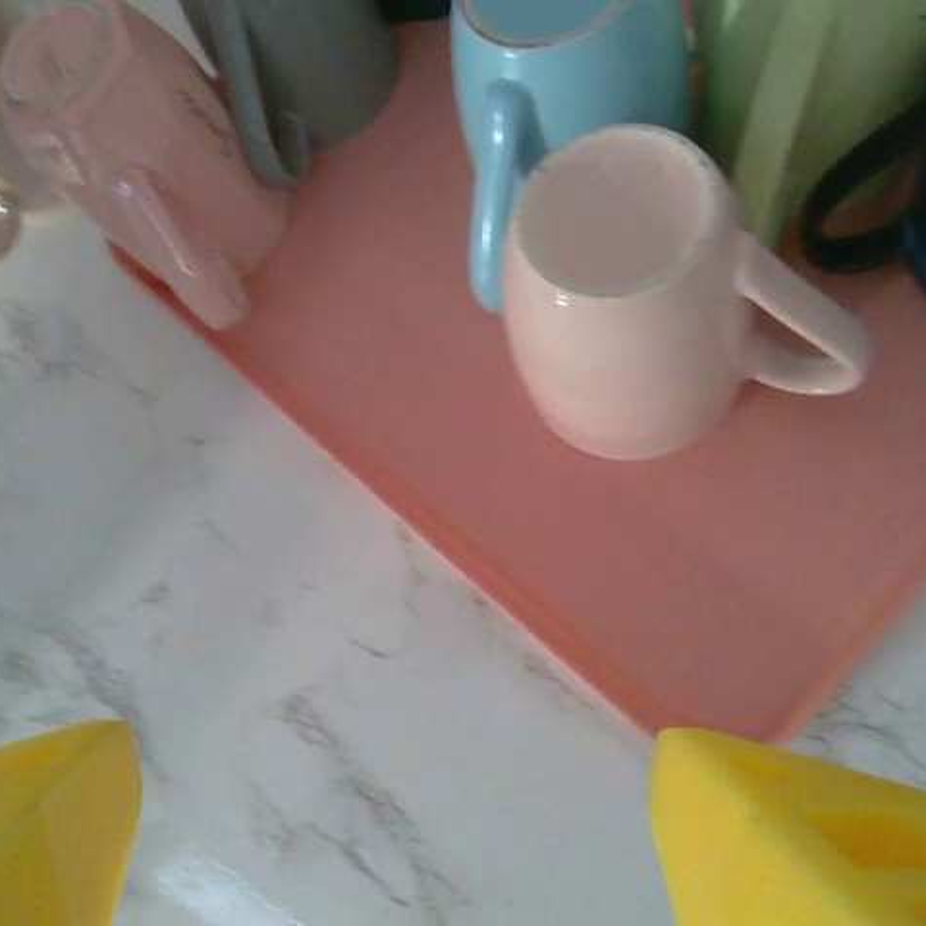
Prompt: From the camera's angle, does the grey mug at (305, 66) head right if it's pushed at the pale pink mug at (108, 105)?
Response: no

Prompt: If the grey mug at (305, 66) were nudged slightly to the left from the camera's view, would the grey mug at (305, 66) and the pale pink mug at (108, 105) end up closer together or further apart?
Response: closer together

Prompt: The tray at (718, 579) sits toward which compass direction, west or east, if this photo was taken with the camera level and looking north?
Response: east

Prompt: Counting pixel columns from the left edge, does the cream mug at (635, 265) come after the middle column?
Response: yes

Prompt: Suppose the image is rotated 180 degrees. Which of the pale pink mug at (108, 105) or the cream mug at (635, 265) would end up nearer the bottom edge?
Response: the pale pink mug

